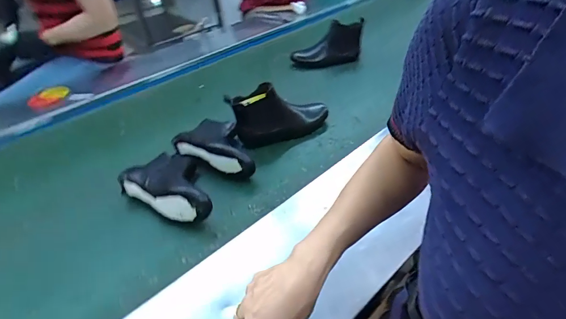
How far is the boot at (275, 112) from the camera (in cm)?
85.7
